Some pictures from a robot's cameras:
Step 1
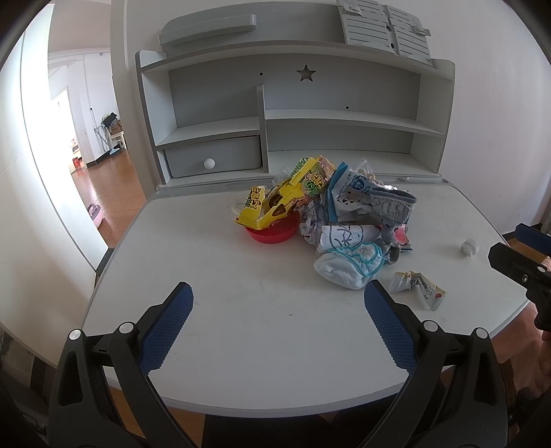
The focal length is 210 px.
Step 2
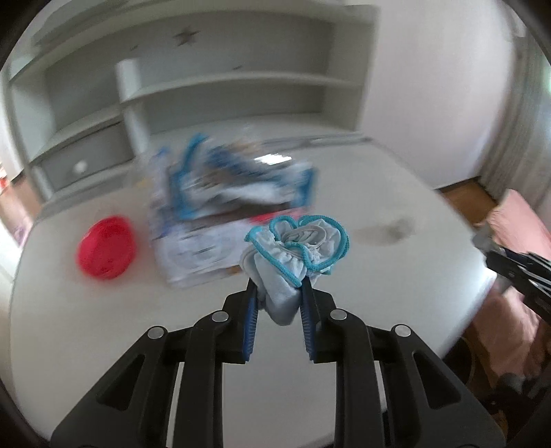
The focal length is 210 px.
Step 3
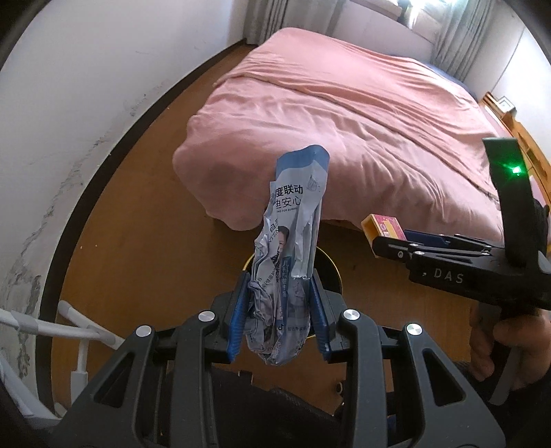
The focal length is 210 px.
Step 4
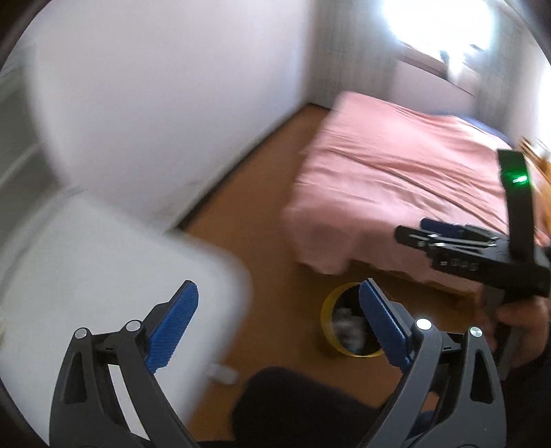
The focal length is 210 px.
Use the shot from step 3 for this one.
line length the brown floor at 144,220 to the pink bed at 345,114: 813mm
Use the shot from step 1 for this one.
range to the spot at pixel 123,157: 3050mm
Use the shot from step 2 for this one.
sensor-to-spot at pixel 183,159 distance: 187mm
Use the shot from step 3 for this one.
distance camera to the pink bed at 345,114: 565mm
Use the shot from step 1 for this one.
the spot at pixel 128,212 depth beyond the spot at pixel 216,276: 1356mm
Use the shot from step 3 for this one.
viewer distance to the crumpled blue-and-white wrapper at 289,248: 113mm
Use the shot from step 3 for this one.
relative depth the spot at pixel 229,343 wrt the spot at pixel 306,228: -51mm
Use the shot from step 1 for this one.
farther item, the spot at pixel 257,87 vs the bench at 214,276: The spot at pixel 257,87
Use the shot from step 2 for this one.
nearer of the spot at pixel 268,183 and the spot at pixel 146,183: The spot at pixel 268,183
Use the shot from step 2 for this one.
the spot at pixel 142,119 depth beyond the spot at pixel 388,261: 124mm
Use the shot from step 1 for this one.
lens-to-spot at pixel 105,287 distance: 235mm
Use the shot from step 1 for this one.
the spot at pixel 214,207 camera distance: 378mm
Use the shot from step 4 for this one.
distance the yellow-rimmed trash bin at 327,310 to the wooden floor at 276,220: 651mm
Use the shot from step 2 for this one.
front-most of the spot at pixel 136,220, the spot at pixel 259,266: The spot at pixel 259,266
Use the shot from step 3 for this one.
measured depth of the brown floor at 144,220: 719mm
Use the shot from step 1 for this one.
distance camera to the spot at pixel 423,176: 459mm
